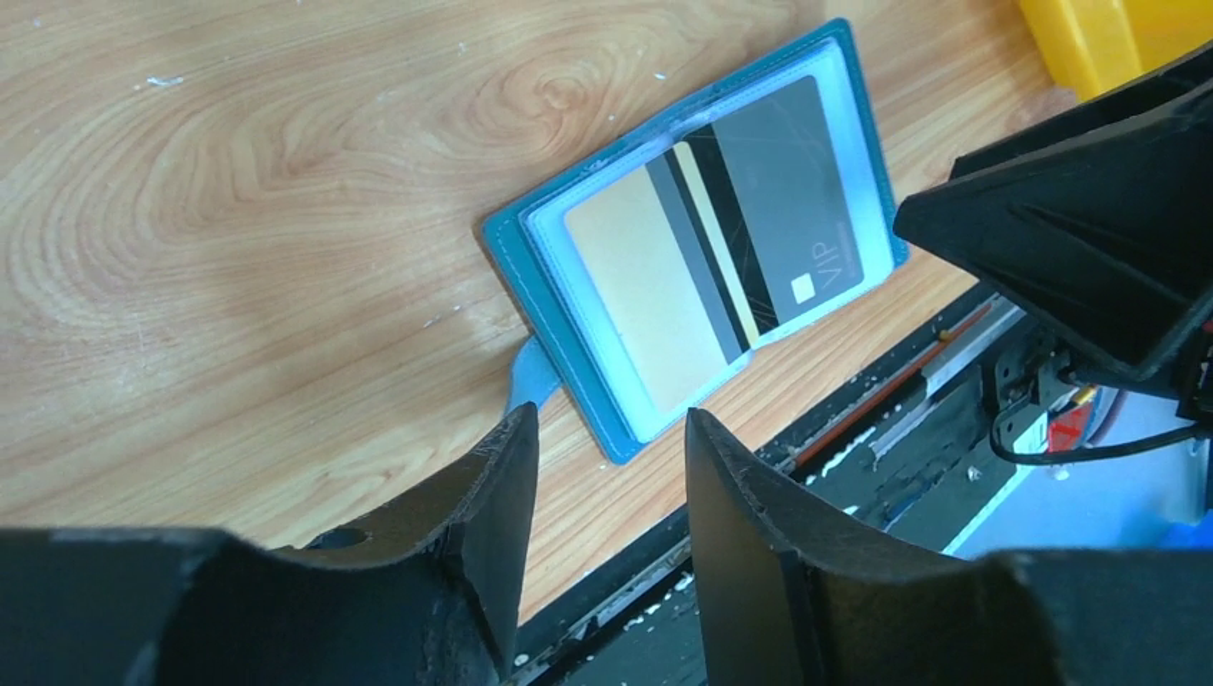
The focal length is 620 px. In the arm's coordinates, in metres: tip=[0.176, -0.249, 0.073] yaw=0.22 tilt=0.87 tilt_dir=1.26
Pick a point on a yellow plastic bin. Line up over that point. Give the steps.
Yellow plastic bin: pixel (1105, 39)
Spot straight below the gripper: (511, 372)
Error right in the image ≈ 0.292 m
Error up in the image ≈ 0.144 m
Image right, in the arm's axes = (cos(yaw), sin(yaw)) = (cos(0.22), sin(0.22)) = (0.976, 0.218)
Image up, in the arm's axes = (-sin(yaw), cos(yaw)) = (-0.218, 0.976)
Move = error right × image right + error up × image up = 0.292 × (0.976, 0.218) + 0.144 × (-0.218, 0.976) = (0.254, 0.204) m
Goal = tip + move = (0.176, -0.249) + (0.254, 0.204) = (0.430, -0.045) m
Distance to move = √(0.254² + 0.204²) = 0.326 m
Lined up already (within 0.02 m)? 0.326 ≥ 0.02, so no
